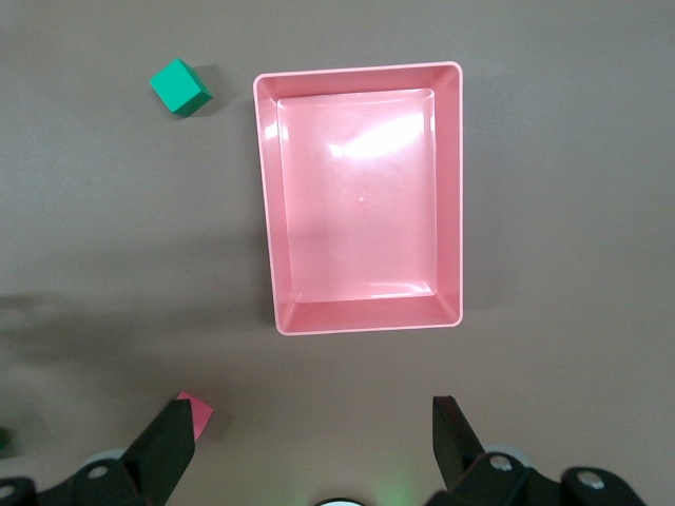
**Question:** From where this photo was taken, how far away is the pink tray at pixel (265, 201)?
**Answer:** 0.506 meters.

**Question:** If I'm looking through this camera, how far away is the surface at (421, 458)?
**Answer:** 0.685 meters.

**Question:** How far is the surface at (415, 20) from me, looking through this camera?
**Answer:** 0.541 meters.

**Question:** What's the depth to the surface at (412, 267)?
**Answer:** 0.615 meters.

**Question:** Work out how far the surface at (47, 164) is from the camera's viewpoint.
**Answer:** 0.585 meters.

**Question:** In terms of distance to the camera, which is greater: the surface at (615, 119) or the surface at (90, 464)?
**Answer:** The surface at (615, 119).

